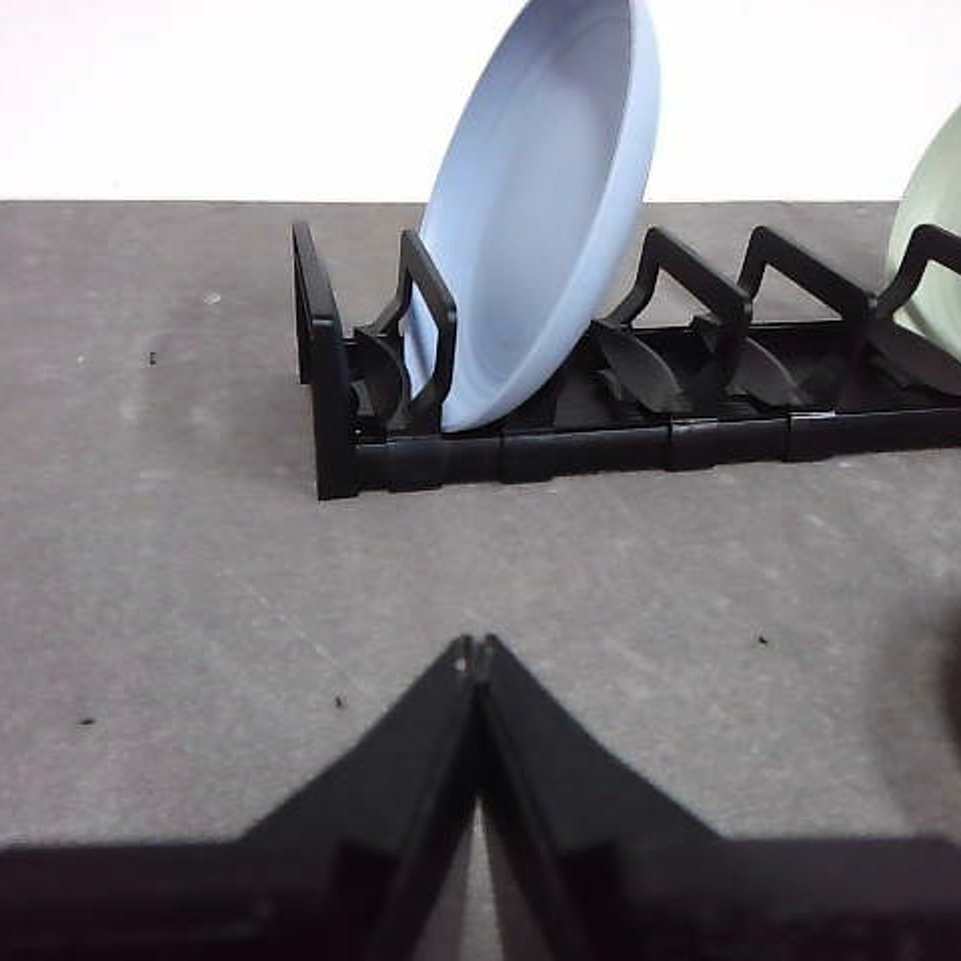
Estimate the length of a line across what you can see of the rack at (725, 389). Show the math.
True size ≈ 10.4 cm
Edge pixels: (689, 247), (706, 467)
Apparent size = √((706 - 689)² + (467 - 247)²) = 221 px
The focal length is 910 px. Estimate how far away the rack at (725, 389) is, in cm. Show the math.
Distance from the camera = focal length × true size / apparent size = 910 × 10.4 / 221 = 42.8 cm
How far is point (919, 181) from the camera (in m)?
0.532
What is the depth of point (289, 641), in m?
0.303
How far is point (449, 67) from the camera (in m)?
0.691
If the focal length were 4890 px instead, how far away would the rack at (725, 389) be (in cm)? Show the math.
Distance from the camera = focal length × true size / apparent size = 4890 × 10.4 / 221 = 230.1 cm
